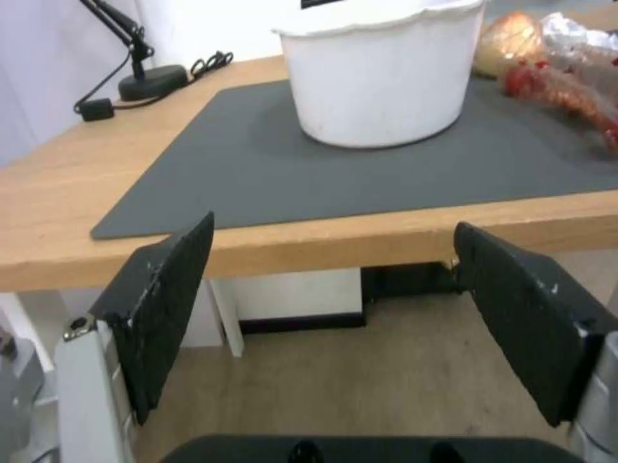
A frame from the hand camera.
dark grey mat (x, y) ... x=270, y=174
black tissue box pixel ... no black tissue box in view
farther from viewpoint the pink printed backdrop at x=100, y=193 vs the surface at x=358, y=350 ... no pink printed backdrop in this image
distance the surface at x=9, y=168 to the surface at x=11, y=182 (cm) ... 6.4
